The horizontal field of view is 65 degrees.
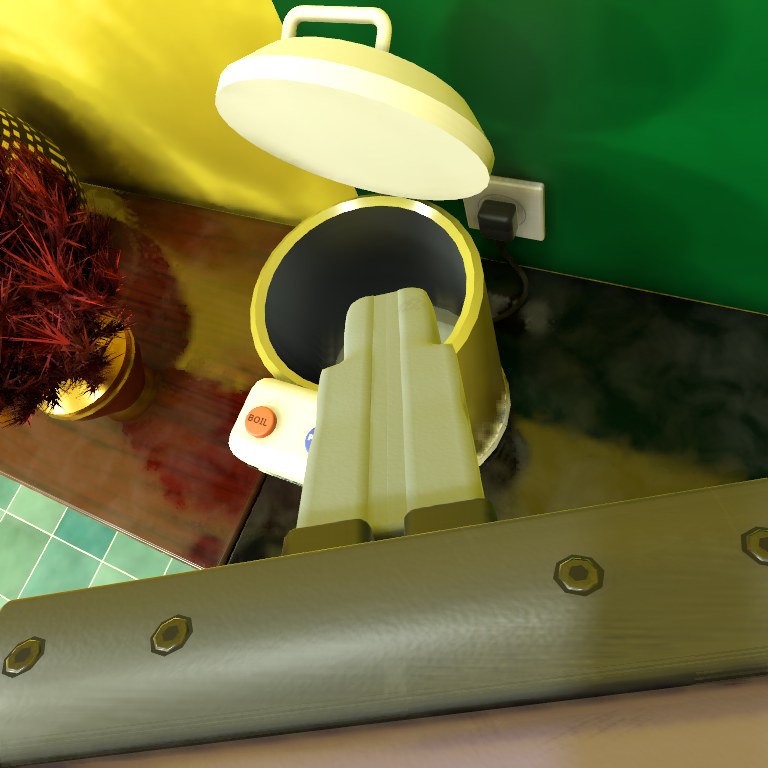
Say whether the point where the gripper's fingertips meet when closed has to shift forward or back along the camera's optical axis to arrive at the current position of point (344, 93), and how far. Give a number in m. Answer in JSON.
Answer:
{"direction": "forward", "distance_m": 0.145}

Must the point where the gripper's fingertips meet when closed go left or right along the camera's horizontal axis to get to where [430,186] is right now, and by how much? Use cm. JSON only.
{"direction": "right", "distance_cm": 2.9}

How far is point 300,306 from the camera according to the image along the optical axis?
20.57 inches

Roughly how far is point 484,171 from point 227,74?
0.508ft

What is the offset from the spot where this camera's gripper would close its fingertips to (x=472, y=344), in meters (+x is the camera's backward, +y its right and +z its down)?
(-0.272, 0.059, -0.017)

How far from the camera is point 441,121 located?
310 millimetres

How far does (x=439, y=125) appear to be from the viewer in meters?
0.310

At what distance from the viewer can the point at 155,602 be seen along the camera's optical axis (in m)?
0.069

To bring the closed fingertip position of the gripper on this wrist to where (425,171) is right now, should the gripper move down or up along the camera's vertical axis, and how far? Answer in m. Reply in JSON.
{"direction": "up", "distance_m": 0.126}

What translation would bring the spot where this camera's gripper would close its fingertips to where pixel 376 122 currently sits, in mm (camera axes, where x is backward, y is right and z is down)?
(-172, -8, -131)

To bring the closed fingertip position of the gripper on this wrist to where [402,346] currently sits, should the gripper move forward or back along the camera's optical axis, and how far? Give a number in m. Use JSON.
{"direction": "back", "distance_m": 0.032}

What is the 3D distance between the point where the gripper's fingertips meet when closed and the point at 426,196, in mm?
319

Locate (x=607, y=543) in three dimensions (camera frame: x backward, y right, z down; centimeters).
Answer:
(-6.1, 2.3, 1.6)

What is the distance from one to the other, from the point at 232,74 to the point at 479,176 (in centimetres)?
15.3

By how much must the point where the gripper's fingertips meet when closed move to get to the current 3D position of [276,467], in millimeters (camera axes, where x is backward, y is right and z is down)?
(-249, -76, 67)

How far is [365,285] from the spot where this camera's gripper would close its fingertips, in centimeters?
42.7

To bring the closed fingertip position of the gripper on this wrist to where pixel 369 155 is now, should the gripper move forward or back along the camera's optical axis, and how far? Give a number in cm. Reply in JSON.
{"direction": "forward", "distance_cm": 23.1}

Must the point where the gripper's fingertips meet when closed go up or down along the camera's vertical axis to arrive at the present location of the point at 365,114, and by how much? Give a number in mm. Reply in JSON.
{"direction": "up", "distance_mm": 132}

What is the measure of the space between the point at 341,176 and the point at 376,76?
15.7 centimetres

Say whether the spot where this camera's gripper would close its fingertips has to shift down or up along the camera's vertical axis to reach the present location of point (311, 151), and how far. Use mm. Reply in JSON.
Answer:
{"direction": "up", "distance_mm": 147}
